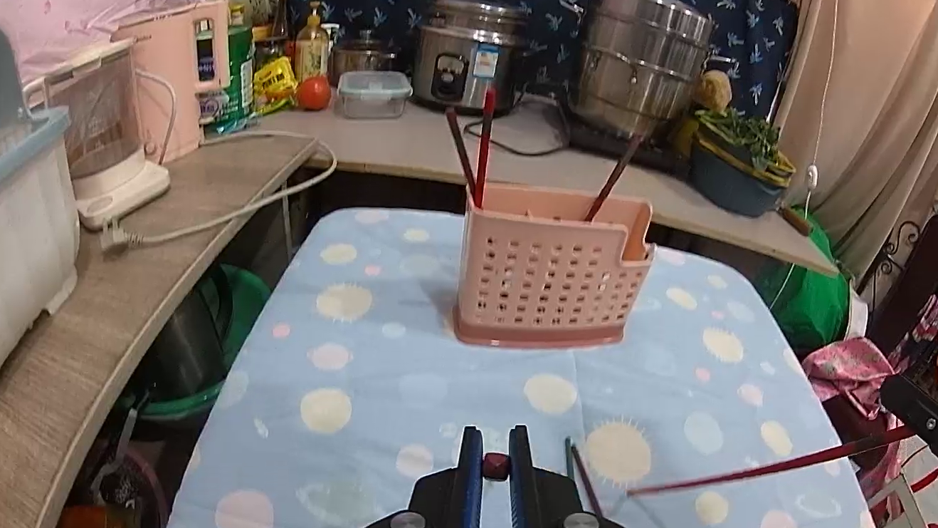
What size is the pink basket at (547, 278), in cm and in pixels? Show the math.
True span ≈ 15.8 cm
Opposite edges: (547, 346), (562, 191)
Apparent span = √((562 − 547)² + (346 − 191)²) = 156 px
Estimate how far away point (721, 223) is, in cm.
73.2
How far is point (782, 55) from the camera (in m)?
0.86
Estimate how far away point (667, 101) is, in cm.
75.8
